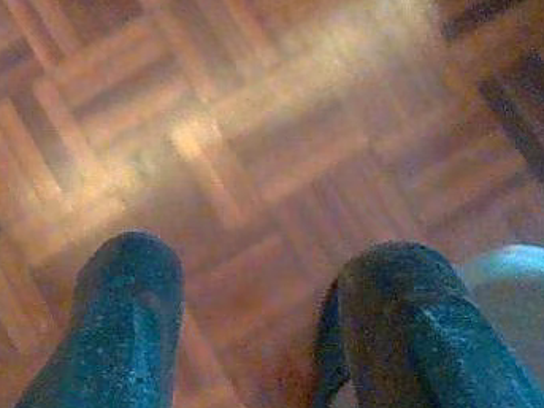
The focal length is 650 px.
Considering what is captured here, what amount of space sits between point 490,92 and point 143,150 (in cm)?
35.5

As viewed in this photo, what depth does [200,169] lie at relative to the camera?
0.65m

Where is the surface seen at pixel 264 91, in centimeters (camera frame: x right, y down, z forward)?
(-1.0, -11.4, 66.1)

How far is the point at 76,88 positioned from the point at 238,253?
24.2 centimetres

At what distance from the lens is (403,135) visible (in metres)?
0.66

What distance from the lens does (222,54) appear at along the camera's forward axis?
0.66m

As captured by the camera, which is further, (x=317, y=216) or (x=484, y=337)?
(x=317, y=216)

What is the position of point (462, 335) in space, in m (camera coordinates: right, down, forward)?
(0.020, 0.014, 0.070)

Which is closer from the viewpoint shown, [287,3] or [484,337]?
[484,337]

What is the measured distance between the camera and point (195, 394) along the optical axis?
0.63m

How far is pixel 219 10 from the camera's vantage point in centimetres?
66.9

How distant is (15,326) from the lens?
631mm

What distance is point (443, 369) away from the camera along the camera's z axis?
6.7 centimetres

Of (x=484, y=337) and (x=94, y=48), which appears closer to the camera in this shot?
(x=484, y=337)

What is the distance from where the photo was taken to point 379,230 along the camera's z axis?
25.60 inches

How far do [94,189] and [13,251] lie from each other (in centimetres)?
10.6

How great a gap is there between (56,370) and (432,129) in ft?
2.08

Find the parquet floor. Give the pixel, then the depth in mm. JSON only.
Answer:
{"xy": [19, 64], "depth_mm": 661}
